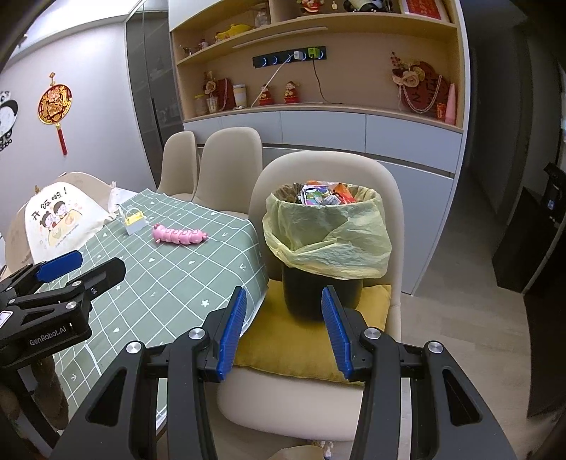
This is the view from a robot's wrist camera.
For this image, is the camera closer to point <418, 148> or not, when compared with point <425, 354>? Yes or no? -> no
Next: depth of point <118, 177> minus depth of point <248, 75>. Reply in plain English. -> Something like 51.7 cm.
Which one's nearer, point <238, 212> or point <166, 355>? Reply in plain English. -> That would be point <166, 355>.
